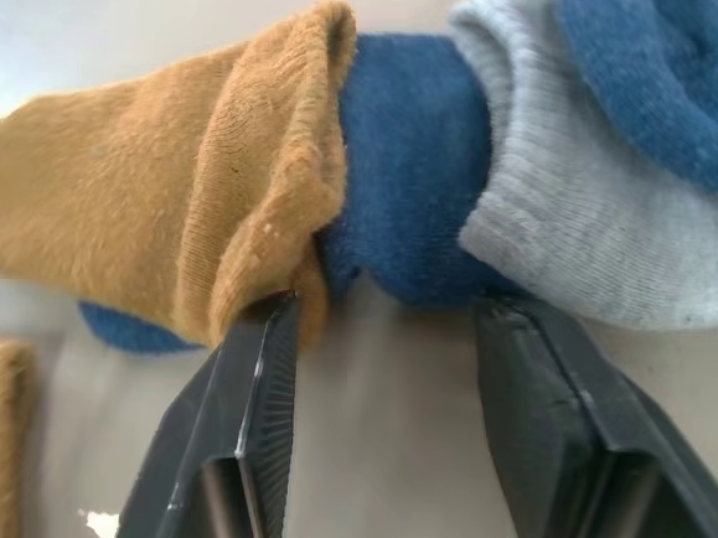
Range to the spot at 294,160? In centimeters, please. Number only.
8.3
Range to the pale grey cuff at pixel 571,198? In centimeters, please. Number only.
8.1
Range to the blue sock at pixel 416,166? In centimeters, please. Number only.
9.9
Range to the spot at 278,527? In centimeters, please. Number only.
7.1
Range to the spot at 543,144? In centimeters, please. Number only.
8.3
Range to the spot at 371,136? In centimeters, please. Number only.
10.3
